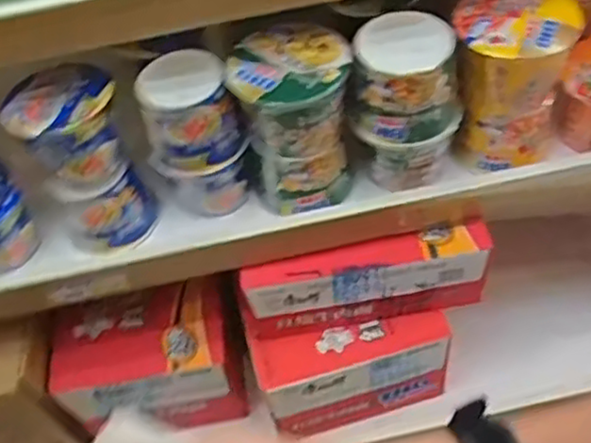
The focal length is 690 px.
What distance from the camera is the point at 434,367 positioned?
107.3 cm

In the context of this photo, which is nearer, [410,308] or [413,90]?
[413,90]

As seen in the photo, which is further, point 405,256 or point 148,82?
point 405,256

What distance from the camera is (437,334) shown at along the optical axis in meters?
1.017

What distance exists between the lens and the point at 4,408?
1.071 m

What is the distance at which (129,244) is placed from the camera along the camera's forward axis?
0.971 meters

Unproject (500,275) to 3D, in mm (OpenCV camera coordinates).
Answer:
(376, 100, 1251)

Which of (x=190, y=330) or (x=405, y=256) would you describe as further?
(x=190, y=330)

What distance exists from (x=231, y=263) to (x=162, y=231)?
120 mm

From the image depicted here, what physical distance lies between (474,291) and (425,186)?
18.7 cm

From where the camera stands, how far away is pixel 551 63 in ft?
2.536

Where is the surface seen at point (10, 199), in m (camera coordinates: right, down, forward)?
(-0.366, -0.028, 0.897)

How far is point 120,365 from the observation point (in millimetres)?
1141

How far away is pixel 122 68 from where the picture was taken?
92.7 centimetres

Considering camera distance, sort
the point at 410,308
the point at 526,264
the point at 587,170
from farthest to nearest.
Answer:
the point at 526,264, the point at 410,308, the point at 587,170

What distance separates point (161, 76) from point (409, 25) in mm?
312

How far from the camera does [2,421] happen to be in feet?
3.538

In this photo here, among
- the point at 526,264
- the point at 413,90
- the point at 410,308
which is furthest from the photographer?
the point at 526,264

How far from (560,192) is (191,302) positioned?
0.580 metres

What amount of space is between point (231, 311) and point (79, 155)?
39.3 centimetres

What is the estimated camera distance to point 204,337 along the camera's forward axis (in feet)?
3.483

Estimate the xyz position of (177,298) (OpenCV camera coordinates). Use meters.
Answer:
(-0.182, 0.119, 1.072)

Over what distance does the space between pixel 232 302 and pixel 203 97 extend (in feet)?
1.361
